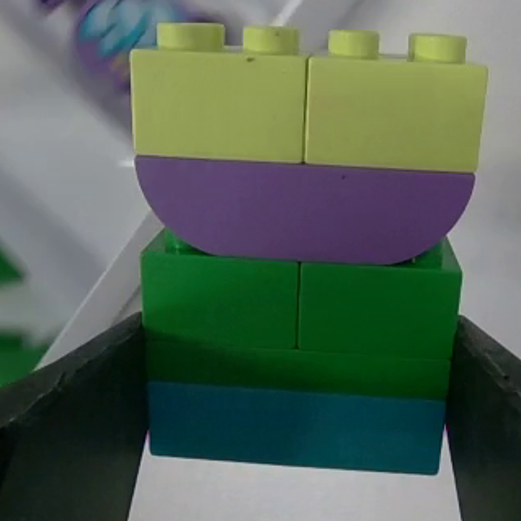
- narrower than 1.6 cm, the yellow-green brick near column 208, row 100?
- No
- i need the depth for the green brick near column 368, row 309
- 12.7 cm
